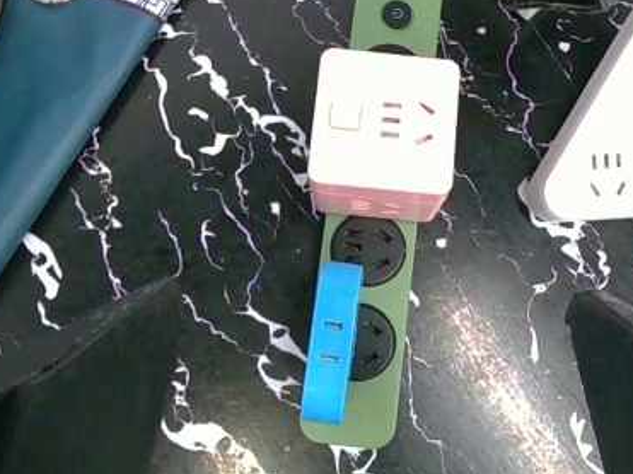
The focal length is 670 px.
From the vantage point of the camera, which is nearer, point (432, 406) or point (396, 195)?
point (396, 195)

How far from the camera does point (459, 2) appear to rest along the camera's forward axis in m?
0.374

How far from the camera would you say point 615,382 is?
4.66 inches

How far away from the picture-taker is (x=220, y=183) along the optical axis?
0.364 metres

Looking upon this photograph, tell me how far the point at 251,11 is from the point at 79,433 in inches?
12.52

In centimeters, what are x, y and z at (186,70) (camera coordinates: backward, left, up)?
(-37.5, 7.1, 9.2)

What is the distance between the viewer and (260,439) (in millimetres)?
342

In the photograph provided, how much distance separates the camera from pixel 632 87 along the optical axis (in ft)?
1.042

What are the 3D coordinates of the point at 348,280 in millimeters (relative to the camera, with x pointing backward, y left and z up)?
(-265, -13, -17)

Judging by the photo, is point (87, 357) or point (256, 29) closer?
point (87, 357)

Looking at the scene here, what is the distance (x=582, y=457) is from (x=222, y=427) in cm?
18.4

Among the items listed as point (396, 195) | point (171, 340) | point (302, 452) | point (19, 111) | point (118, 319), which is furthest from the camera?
point (19, 111)

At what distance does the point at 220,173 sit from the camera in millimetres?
365

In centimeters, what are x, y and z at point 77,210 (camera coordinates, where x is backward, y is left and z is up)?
(-36.5, 12.5, 1.4)

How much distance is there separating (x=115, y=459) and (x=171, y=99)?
0.284 metres

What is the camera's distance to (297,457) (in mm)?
339

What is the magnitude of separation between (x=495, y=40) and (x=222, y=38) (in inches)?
6.10

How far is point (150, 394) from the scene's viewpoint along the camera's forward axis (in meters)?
0.133

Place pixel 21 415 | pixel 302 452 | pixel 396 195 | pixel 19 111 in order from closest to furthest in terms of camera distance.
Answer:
1. pixel 21 415
2. pixel 396 195
3. pixel 302 452
4. pixel 19 111

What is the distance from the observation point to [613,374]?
11.9 centimetres

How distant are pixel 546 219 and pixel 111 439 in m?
0.276

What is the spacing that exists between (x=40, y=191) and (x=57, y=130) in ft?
0.110

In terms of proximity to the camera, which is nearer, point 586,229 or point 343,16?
point 586,229
